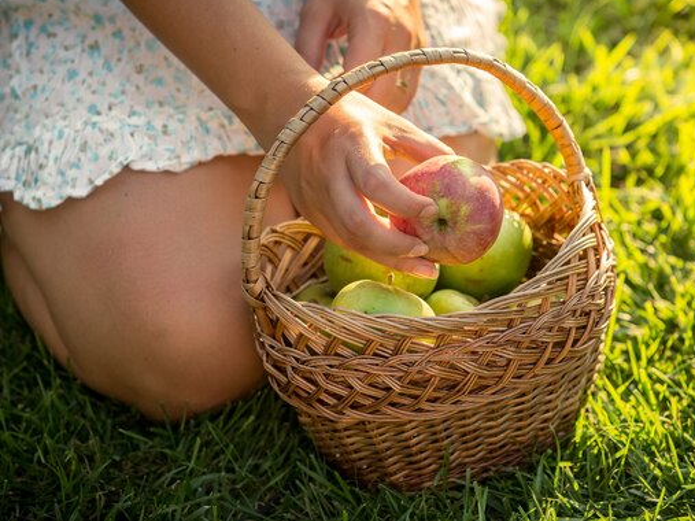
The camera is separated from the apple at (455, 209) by 40.0 inches.
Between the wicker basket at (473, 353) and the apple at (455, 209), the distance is 3.9 inches.
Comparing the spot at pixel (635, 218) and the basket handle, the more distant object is the spot at pixel (635, 218).
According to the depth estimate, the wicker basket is 39.7 inches from the camera.
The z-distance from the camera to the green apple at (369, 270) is 43.3 inches.
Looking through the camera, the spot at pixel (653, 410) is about 44.9 inches away.
